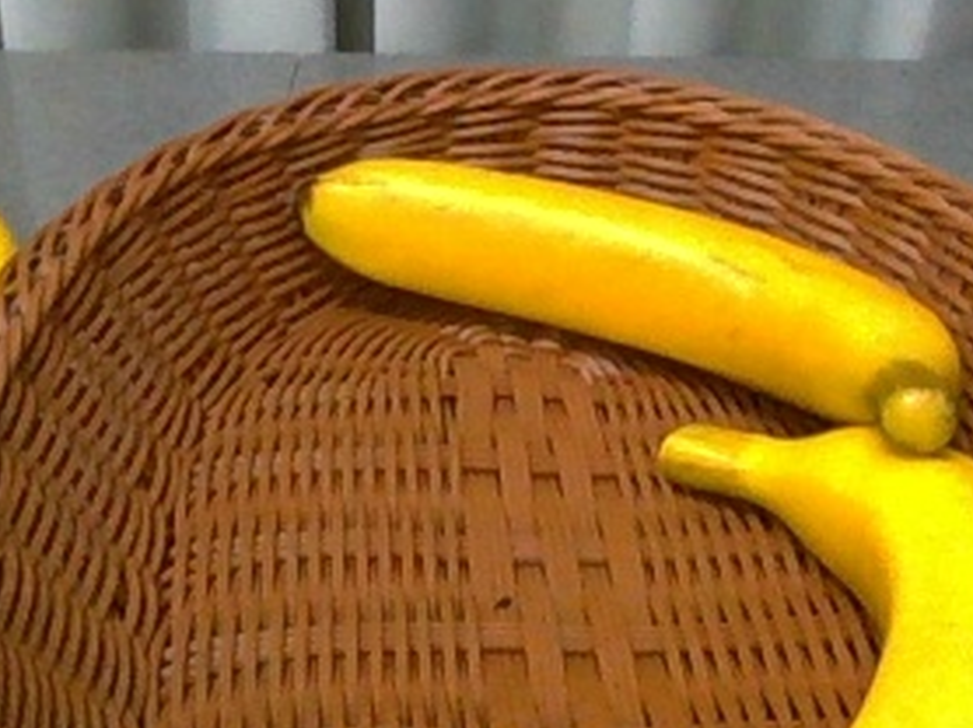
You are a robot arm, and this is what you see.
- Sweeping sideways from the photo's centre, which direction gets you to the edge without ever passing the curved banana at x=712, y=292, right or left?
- left
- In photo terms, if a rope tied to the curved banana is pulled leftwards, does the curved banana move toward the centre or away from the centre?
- toward the centre
